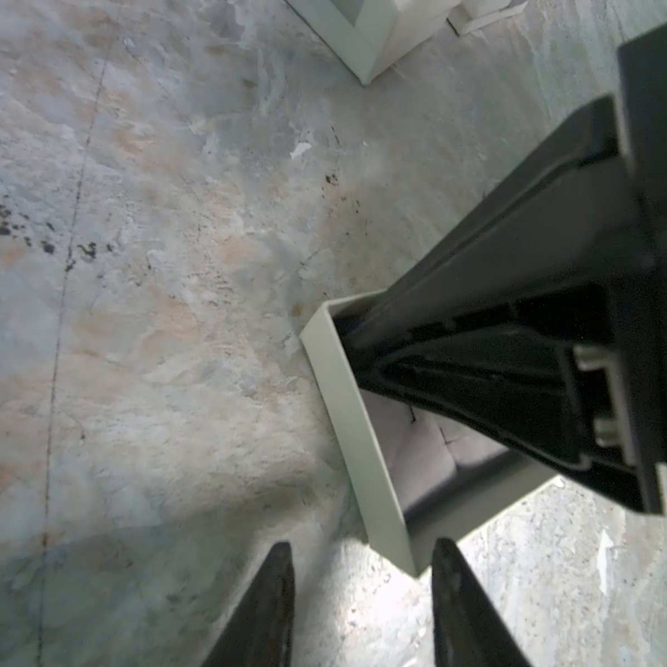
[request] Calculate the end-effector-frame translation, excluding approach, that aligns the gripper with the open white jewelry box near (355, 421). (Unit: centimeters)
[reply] left 0.1 centimeters and up 1.7 centimeters
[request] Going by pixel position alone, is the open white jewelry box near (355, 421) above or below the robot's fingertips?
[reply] above
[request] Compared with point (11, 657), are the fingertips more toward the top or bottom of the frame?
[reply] top
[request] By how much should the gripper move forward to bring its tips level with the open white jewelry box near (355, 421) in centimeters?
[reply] 2.8 centimeters
